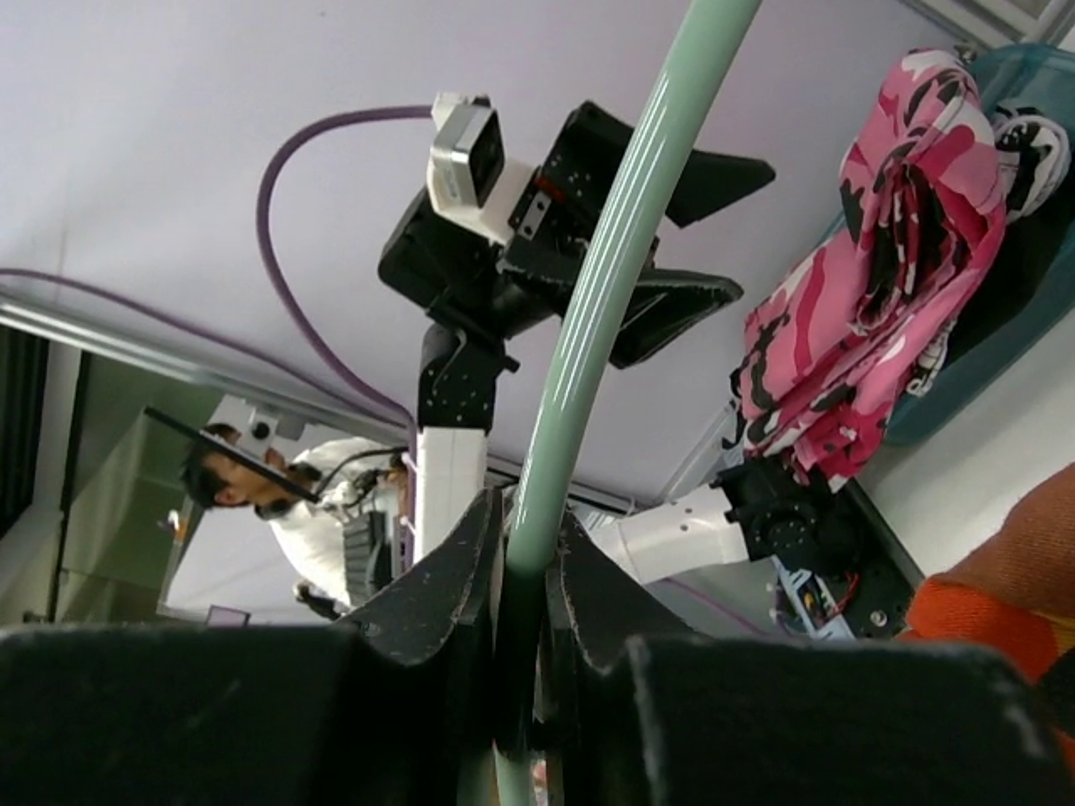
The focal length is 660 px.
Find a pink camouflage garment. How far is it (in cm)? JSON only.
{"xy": [837, 340], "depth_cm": 58.1}
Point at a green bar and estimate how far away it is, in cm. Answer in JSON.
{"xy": [711, 34], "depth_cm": 7.8}
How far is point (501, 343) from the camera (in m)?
0.476
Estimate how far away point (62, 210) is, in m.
0.705
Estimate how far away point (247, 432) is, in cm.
83.7
